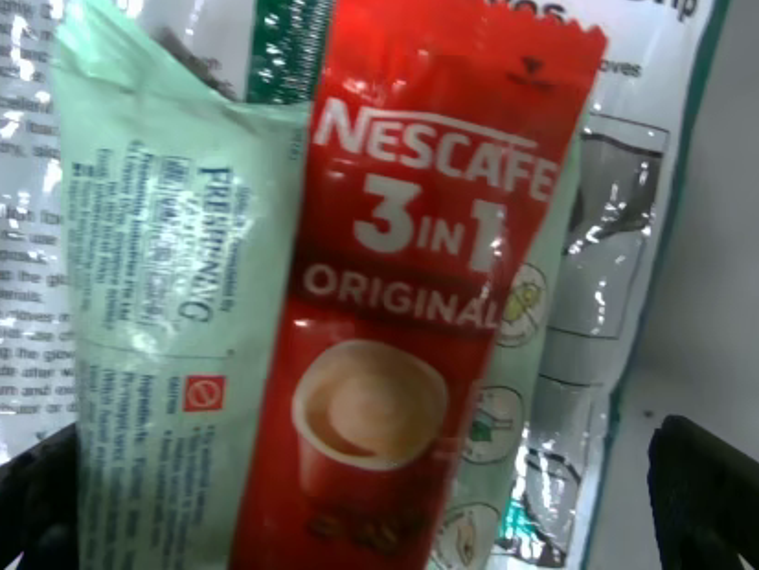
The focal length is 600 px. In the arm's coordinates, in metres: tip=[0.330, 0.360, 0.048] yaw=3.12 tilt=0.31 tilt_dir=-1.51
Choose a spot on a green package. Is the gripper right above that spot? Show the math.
Green package: pixel (182, 159)
Where the gripper would land: (382, 416)
Error right in the picture ≈ -0.024 m
Error up in the picture ≈ 0.046 m
Picture right, in the arm's axes = (cos(yaw), sin(yaw)) = (cos(3.12), sin(3.12)) = (-1.000, 0.022)
Picture up, in the arm's axes = (-sin(yaw), cos(yaw)) = (-0.022, -1.000)
Move = error right × picture right + error up × picture up = -0.024 × (-1.000, 0.022) + 0.046 × (-0.022, -1.000) = (0.023, -0.047) m
Target = tip + move = (0.330, 0.360) + (0.023, -0.047) = (0.353, 0.313) m
Distance to move = √(0.023² + (-0.047)²) = 0.052 m
Lined up (within 0.02 m)? 0.052 ≥ 0.02, so no
